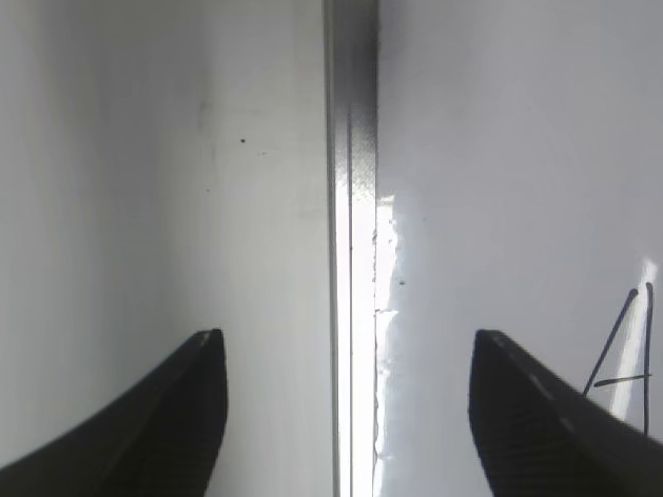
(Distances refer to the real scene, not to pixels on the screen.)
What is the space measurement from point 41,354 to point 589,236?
24.0 centimetres

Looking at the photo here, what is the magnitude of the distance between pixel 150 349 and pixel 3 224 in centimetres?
7.7

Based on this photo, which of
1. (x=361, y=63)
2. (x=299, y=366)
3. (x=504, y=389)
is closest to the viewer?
(x=504, y=389)

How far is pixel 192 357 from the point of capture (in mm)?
102

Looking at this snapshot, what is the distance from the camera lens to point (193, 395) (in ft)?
0.319

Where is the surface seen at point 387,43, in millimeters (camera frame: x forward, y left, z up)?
(188, -20, 75)

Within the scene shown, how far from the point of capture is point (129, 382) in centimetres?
23.7

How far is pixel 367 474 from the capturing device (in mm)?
258

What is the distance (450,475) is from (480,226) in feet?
0.423

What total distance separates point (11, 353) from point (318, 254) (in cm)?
14.1

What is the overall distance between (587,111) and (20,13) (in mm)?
210

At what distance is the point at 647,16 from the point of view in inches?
7.41

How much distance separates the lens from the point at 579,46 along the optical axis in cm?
19.1

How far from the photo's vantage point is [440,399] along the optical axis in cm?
24.5

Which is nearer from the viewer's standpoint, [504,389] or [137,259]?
[504,389]

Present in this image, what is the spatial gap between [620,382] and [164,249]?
21.4 cm

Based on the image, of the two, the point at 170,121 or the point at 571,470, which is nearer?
the point at 571,470

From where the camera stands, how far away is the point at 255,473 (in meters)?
0.257

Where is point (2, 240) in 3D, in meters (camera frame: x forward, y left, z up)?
(0.210, 0.132, 0.003)

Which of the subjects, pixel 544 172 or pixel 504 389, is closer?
pixel 504 389

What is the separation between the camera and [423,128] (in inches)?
7.86

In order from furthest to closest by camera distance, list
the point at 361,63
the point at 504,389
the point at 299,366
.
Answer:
the point at 299,366, the point at 361,63, the point at 504,389

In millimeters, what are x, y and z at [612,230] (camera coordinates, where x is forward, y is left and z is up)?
(218, -117, 8)
